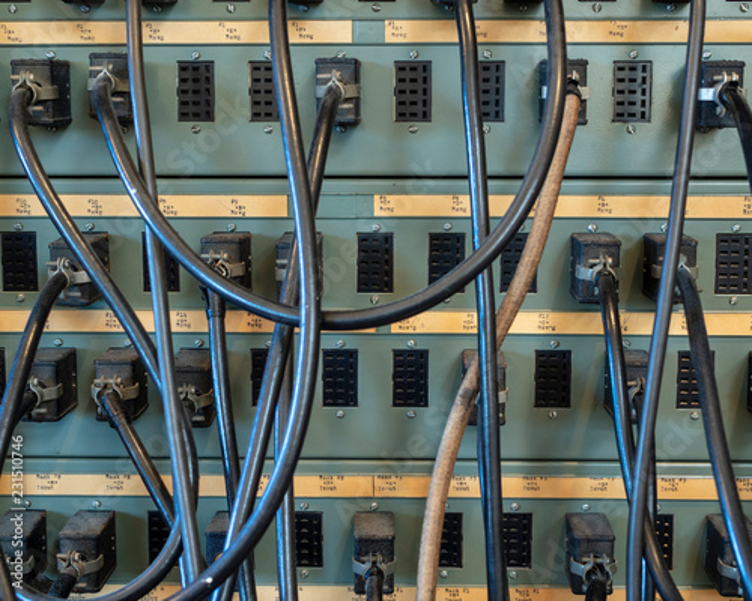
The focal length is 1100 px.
The spot at pixel (357, 181) lies at roughly 82.6 centimeters from the camera.
From the metal bracket near (78, 564) to the cable clamp near (115, 386) it is 13.7 centimeters.
Seen from the camera, the cable clamp near (115, 386) lies at a depth of 81.8 centimeters.
Along the camera's viewing axis, the metal bracket near (78, 564) is 82.7 centimeters out.
From where the picture was taken, the spot at pixel (745, 120) is about 75.6 centimeters away.
The spot at pixel (588, 48) lies at roughly 80.8 centimeters from the camera.
